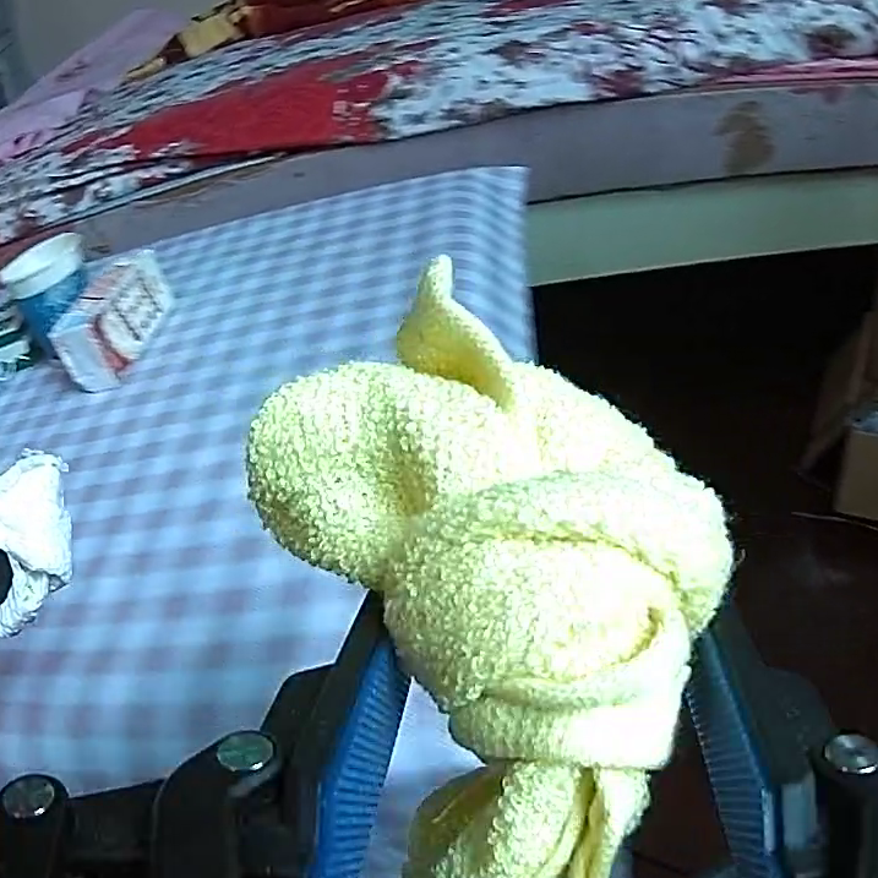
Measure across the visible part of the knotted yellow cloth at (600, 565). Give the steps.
True span: about 4.7 cm
Endpoints: (394, 644), (726, 518)
Span in pixels = sqrt((726 - 394)^2 + (644 - 518)^2) = 355 px
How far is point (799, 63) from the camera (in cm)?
69.2
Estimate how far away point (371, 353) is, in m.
0.42
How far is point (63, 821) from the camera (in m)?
0.06
